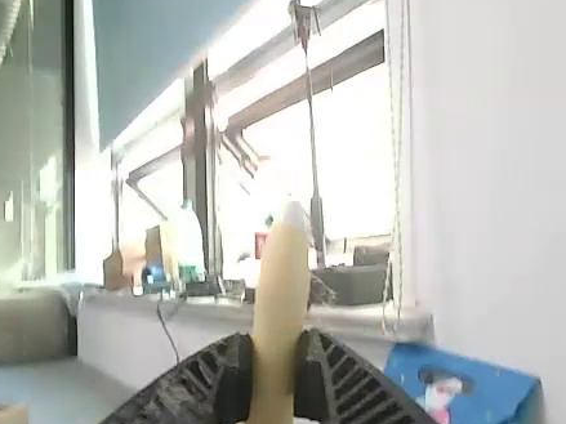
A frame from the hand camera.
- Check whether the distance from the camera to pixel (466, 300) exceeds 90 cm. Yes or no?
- No.
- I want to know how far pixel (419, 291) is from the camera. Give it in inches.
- The depth is 26.3 in.
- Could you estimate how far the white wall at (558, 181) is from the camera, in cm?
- Looks like 52.1 cm.
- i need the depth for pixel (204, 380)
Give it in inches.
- 4.3 in, roughly.
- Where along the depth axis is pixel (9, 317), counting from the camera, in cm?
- 238.8 cm, roughly.
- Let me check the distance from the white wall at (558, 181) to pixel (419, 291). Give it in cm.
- Roughly 21.2 cm.
